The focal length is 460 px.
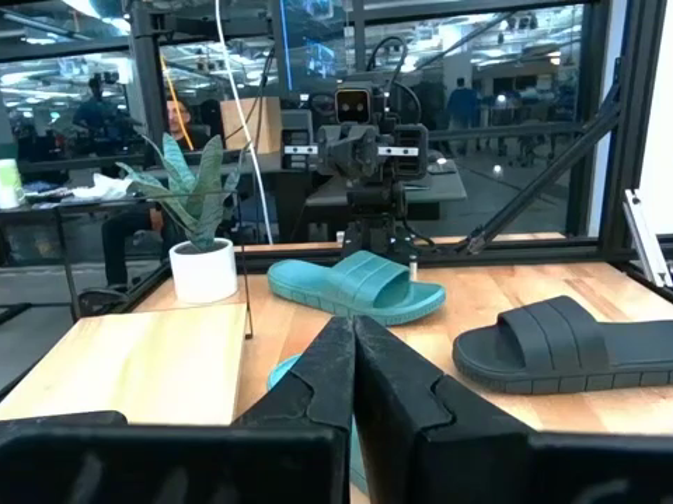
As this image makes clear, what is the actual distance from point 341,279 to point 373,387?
51.6 centimetres

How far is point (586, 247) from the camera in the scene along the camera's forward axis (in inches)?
30.20

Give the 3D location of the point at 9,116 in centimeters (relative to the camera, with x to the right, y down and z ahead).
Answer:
(-250.8, -103.7, 328.8)

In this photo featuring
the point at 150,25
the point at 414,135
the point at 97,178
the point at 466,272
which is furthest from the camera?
the point at 97,178

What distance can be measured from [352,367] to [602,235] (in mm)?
792

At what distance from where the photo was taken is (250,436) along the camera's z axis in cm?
3.5

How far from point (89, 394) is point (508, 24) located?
361.2cm

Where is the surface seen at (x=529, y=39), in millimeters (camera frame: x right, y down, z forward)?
(1333, -1478, 3253)

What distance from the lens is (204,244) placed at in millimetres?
682

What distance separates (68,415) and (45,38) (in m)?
3.867

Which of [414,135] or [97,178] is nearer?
[414,135]

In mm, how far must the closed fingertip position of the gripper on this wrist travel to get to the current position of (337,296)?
482

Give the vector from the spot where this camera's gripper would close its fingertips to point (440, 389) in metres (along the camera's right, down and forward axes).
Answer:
(0.013, 0.000, -0.042)

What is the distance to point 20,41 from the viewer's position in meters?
3.209

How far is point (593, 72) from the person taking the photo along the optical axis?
322.7cm

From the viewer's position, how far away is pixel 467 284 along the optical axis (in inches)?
27.18

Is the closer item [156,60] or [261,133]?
[156,60]

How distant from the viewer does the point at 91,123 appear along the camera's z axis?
3.322 m

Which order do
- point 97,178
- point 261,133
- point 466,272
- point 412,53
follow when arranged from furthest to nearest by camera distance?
point 412,53
point 97,178
point 261,133
point 466,272

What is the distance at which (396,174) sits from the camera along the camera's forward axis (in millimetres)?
587

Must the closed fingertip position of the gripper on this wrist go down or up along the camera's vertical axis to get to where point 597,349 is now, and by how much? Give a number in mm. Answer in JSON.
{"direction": "down", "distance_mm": 64}

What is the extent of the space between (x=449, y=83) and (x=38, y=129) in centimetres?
310.1

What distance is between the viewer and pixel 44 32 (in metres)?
3.204

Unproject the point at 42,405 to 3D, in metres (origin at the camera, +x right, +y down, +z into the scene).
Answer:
(-0.247, 0.129, 0.360)

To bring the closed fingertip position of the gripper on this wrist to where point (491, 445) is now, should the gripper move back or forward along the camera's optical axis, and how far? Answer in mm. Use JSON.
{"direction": "back", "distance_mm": 71}

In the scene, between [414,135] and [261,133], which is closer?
[414,135]

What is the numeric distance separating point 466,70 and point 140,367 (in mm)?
3392
